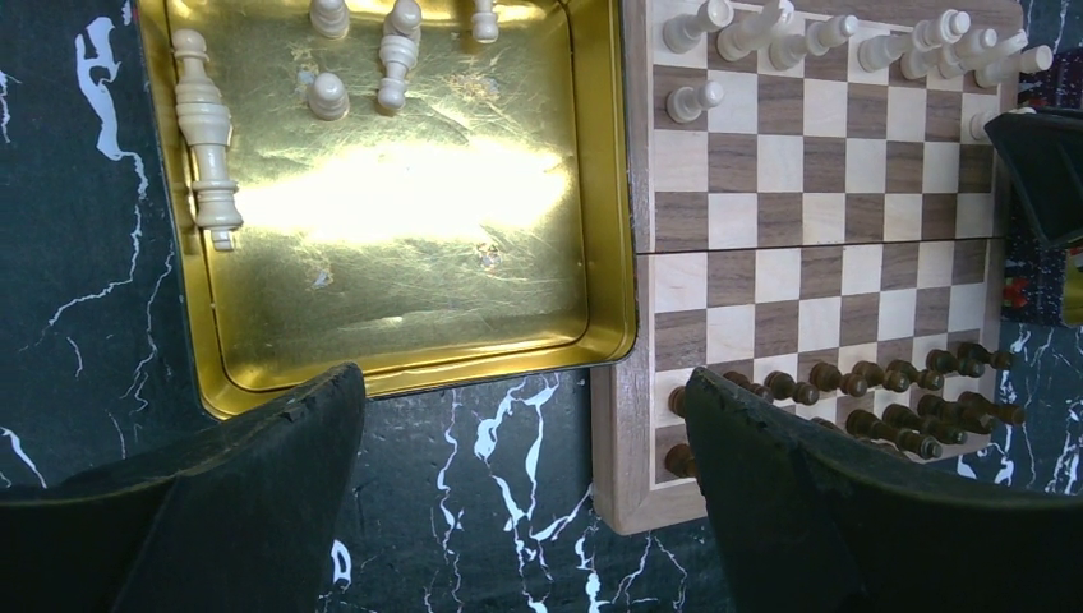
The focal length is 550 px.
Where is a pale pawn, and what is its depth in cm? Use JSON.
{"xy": [690, 101], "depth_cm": 25.3}
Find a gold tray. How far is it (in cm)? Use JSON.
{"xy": [431, 261], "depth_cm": 25.3}
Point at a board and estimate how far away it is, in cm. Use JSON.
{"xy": [821, 249], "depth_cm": 30.2}
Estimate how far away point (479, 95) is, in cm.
25.2
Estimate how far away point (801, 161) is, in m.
0.292
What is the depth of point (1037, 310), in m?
0.344
